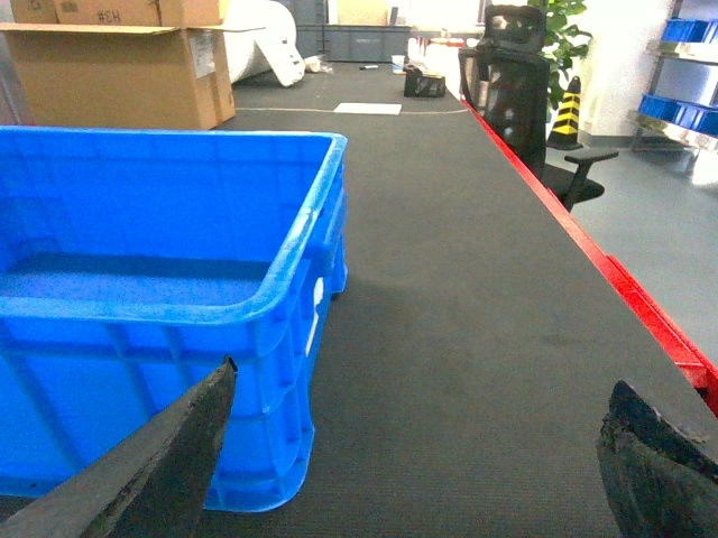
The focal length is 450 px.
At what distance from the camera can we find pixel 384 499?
31.1cm

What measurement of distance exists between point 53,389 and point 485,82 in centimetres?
164.0

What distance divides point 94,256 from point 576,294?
0.594 meters

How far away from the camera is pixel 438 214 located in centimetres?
75.4

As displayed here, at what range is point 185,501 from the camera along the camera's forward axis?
0.084 m

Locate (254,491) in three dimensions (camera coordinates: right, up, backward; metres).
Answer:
(-0.074, -0.139, -0.291)

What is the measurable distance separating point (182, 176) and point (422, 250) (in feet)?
1.060

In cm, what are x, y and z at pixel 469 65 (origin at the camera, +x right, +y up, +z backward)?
(37.4, 77.8, -163.2)

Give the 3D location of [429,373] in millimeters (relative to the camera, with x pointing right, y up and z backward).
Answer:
(57, -88, -414)

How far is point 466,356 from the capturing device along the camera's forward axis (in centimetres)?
43.3

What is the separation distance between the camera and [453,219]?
0.736 metres

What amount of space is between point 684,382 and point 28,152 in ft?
2.353

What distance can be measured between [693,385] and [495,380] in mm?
191

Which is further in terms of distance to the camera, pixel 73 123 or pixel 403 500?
pixel 73 123

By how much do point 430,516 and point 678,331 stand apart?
0.334 m

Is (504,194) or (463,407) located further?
(504,194)

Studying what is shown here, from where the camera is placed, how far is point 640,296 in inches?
21.11

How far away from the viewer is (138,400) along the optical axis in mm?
239

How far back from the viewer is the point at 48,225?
1.808 ft

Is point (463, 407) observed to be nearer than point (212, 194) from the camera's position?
Yes

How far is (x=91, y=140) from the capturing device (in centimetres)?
48.8

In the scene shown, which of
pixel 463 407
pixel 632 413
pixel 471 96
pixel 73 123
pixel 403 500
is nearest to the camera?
pixel 632 413

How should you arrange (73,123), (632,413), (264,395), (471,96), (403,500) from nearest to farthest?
(632,413) < (264,395) < (403,500) < (73,123) < (471,96)
